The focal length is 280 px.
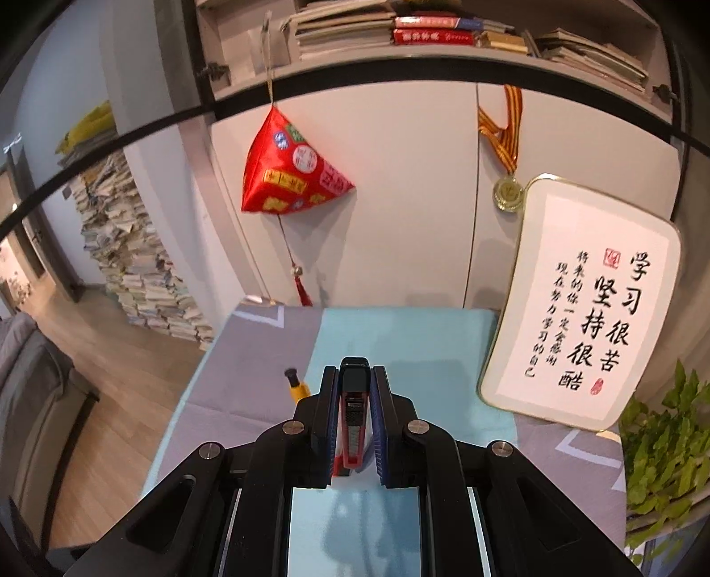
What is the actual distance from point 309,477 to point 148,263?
3.708 feet

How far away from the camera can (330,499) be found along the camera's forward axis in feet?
0.69

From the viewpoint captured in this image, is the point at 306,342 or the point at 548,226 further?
the point at 306,342

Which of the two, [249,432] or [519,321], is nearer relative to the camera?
[519,321]

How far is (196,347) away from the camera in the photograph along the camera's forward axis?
3.632ft

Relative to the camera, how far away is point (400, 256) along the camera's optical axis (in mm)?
583

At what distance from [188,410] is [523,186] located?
25.62 inches

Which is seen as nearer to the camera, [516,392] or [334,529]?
[334,529]

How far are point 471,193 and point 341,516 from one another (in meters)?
0.52

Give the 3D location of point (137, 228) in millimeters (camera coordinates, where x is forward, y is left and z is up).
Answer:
(742, 775, 226)

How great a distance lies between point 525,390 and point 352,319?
0.25 metres

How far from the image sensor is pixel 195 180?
47.9 centimetres

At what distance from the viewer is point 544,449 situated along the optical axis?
0.672 ft

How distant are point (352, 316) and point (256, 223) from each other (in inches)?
14.06

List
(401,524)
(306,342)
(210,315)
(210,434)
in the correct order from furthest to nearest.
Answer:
(210,315) → (306,342) → (210,434) → (401,524)

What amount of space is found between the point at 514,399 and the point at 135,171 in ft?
2.83

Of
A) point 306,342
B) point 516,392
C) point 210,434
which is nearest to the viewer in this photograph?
point 516,392

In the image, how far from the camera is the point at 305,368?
0.34 m

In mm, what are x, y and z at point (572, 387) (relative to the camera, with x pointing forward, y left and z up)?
(207, -228, -99)

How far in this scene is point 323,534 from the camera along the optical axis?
182 mm

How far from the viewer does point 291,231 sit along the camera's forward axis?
59.7cm

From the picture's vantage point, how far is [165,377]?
0.99 m

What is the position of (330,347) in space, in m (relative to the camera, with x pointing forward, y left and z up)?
(0.363, 0.033, -0.079)
